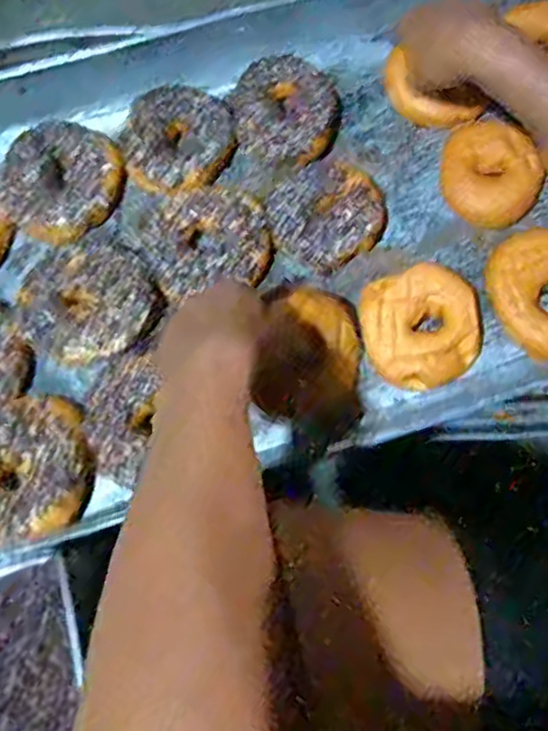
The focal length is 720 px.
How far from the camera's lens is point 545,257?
1.854ft

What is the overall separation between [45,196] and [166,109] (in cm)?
12.5

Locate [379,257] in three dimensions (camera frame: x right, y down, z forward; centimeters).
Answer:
(9.2, -9.5, 62.6)

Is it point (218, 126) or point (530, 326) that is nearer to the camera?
point (530, 326)

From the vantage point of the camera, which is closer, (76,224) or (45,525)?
(45,525)

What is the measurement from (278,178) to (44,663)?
14.46 inches

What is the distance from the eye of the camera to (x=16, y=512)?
0.573 m

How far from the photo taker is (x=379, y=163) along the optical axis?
623 mm

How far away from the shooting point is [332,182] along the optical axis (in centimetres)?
60.3

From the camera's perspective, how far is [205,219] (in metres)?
0.615

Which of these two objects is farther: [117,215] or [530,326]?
[117,215]

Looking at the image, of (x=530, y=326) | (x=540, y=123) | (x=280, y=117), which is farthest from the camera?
(x=280, y=117)

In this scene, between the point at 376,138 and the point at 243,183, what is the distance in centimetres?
12.9

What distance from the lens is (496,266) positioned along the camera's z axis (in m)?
0.575

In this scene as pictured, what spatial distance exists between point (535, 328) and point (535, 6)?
1.000 feet

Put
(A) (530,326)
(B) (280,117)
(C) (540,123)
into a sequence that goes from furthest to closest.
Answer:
(B) (280,117)
(A) (530,326)
(C) (540,123)

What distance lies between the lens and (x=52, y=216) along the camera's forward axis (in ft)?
2.058

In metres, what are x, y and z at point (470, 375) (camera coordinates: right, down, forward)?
(0.158, 0.008, 0.580)

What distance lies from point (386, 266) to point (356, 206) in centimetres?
6.4

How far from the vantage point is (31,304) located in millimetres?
613

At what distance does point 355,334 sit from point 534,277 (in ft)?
0.506

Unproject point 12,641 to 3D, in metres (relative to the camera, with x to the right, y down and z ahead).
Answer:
(-0.143, 0.147, 0.479)

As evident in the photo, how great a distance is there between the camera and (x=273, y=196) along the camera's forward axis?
0.608 metres
